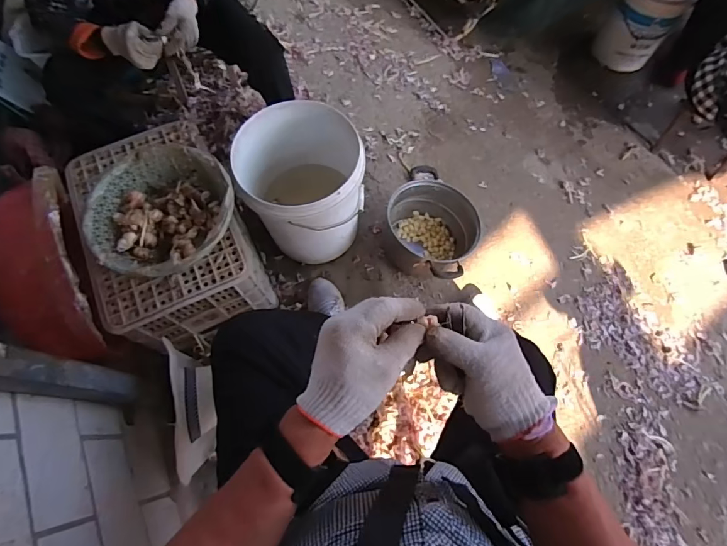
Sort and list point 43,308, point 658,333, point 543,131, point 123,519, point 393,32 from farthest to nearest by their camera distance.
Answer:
1. point 393,32
2. point 543,131
3. point 658,333
4. point 43,308
5. point 123,519

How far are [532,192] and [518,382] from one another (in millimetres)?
1531

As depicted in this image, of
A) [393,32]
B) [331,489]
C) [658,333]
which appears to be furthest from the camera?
[393,32]

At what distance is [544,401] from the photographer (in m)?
0.39

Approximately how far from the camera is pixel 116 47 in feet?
3.59

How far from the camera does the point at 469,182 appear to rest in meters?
1.67

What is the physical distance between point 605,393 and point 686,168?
4.745 ft

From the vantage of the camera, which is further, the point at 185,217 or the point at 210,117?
the point at 210,117

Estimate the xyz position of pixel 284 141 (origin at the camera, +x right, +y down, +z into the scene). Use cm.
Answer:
(-23.2, -38.5, 120.4)

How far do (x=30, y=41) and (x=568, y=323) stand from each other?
2.19 m

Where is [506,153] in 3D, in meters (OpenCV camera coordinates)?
(0.650, -0.541, 1.861)

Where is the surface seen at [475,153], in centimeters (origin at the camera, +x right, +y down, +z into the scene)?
(49.1, -52.4, 180.1)

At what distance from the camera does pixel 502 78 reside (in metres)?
2.16

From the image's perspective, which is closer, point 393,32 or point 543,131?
point 543,131

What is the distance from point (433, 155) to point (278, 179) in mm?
712

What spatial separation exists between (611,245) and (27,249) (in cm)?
193.0

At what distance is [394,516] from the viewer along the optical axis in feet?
1.21

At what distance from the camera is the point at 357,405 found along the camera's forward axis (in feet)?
1.23

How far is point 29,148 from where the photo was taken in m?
1.24

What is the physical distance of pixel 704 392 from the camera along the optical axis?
1.43 m

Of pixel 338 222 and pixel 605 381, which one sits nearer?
pixel 338 222

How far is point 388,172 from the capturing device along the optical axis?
1.62m

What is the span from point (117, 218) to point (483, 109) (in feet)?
5.45
